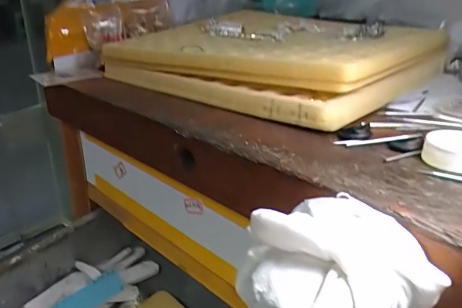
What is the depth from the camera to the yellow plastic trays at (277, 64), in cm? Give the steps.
Opposite edges: (101, 46), (435, 75)
Physical size across the view ≈ 33.0 cm
Apparent size = √((435 − 101)² + (75 − 46)²) = 335 px
Focal length ≈ 390 px
Distance from the camera = focal length × physical size / apparent size = 390 × 33.0 / 335 = 38.4 cm
